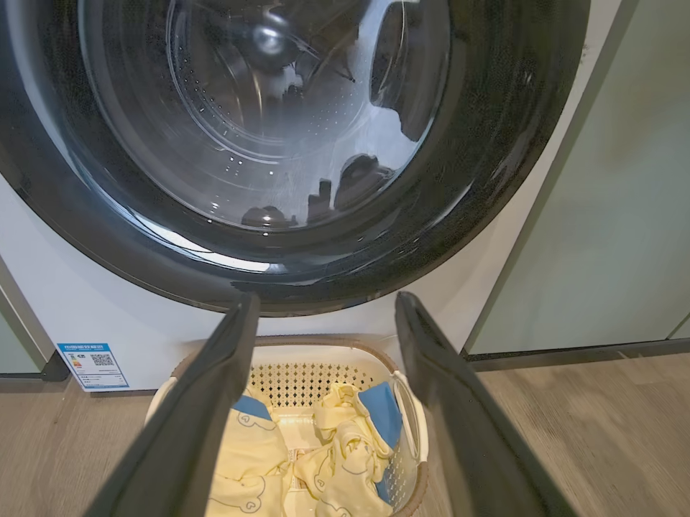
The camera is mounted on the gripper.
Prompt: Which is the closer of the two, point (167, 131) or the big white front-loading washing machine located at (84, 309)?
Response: point (167, 131)

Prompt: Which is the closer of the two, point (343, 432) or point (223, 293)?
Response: point (223, 293)

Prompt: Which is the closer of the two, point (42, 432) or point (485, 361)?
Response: point (42, 432)

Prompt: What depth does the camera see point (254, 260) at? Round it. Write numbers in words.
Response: thirty-seven centimetres

